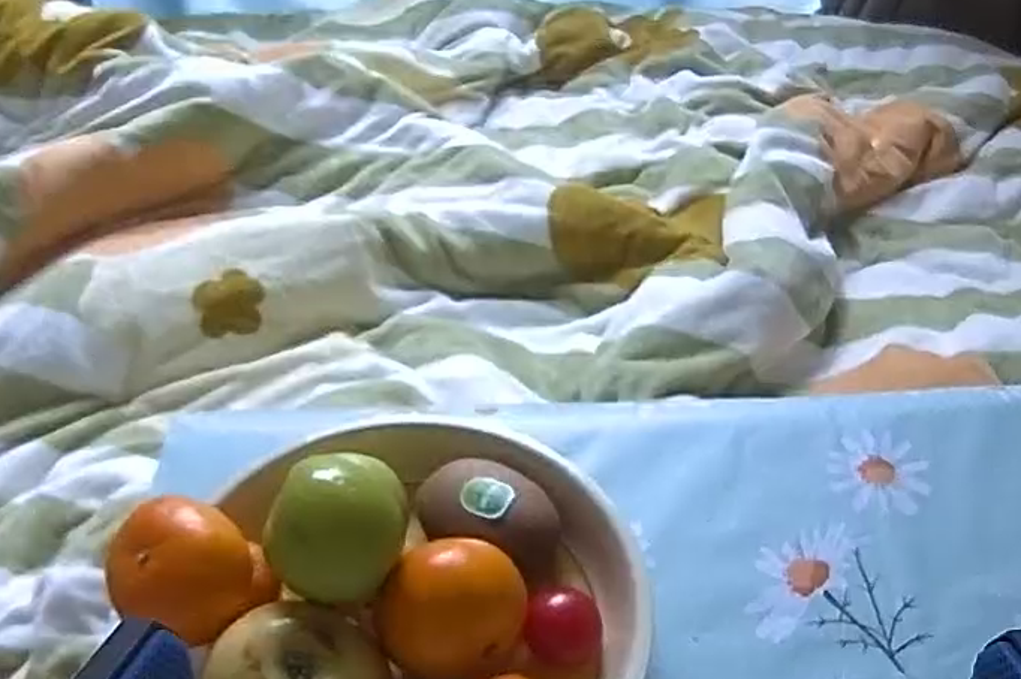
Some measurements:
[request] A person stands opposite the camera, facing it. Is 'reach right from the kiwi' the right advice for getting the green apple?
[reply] yes
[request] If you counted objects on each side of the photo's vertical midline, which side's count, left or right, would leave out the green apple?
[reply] right
